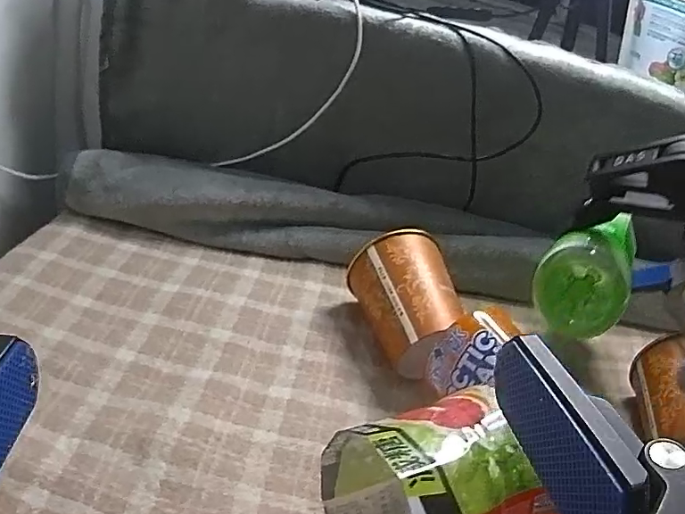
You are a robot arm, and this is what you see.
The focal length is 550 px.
In reality, the orange cup at (399, 277) is 0.059 m wide.
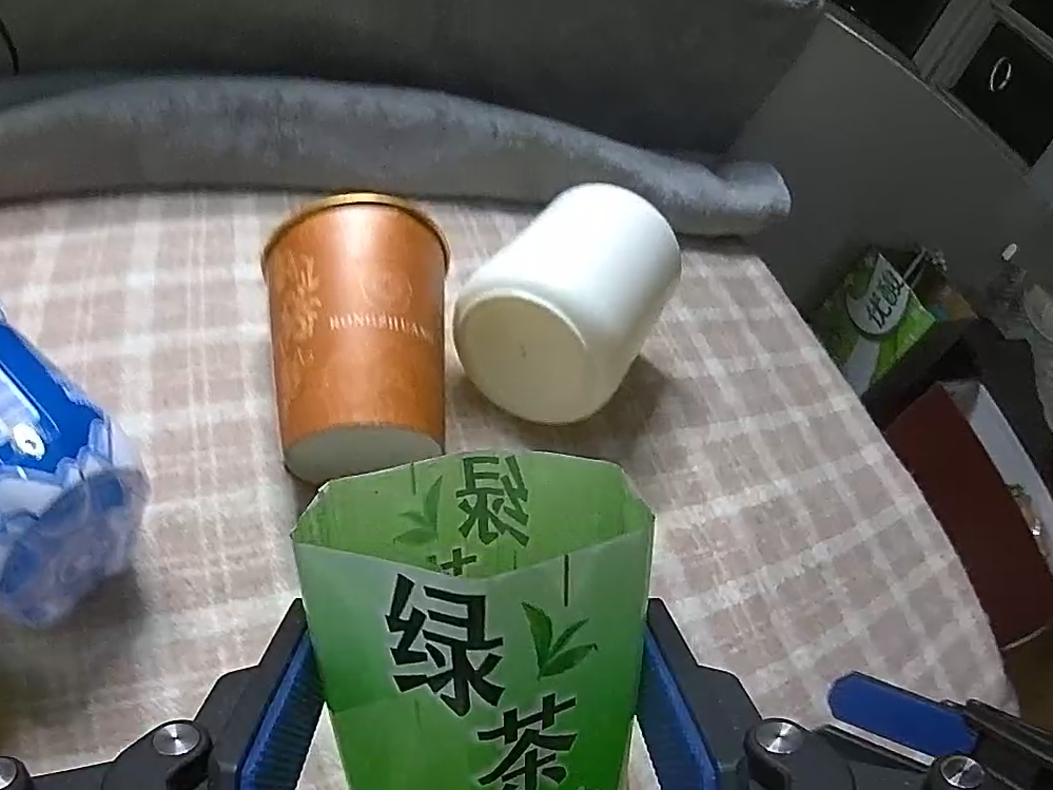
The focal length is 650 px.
In reality, the white cup at (558, 312) is 0.064 m wide.
